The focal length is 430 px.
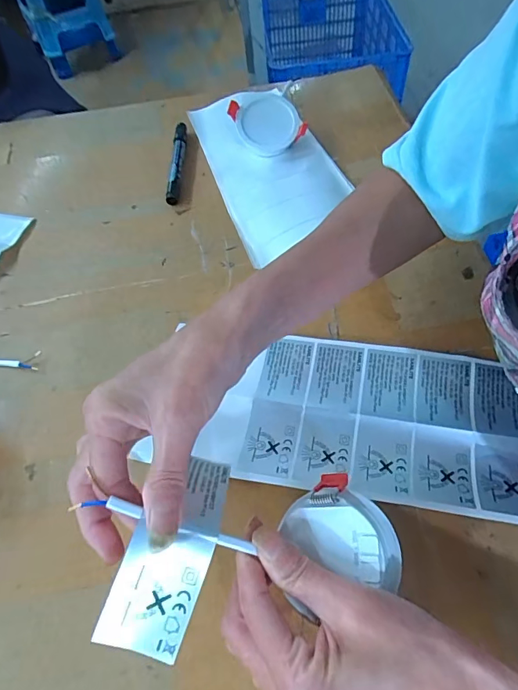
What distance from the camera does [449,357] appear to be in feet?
1.123

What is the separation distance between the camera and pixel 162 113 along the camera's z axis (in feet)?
1.925

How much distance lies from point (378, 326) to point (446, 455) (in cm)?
12.2

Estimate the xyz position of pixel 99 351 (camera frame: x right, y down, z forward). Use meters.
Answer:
(-0.143, 0.006, 0.393)

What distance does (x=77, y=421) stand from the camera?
359 millimetres

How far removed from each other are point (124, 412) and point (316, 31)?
2354 mm

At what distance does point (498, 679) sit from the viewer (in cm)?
18.4

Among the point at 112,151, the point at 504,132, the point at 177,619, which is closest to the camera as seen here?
the point at 177,619

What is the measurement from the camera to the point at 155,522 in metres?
0.205

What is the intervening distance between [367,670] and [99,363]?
0.994 ft

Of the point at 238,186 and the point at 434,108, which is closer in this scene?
the point at 434,108

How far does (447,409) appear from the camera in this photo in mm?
326

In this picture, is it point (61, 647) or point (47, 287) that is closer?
point (61, 647)

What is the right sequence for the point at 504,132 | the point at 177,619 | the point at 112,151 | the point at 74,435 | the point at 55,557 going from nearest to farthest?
the point at 177,619
the point at 504,132
the point at 55,557
the point at 74,435
the point at 112,151

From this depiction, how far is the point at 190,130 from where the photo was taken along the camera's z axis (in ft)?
1.846

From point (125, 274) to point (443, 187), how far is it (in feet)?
0.997

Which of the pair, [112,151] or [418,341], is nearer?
[418,341]

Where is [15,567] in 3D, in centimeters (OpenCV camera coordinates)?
(-16.8, 15.3, 30.6)

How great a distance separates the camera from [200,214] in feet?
1.583

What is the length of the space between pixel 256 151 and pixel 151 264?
0.191 m

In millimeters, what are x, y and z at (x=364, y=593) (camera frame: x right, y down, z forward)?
(50, 115, 199)

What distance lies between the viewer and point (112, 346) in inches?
15.53

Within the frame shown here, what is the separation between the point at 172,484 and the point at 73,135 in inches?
20.65
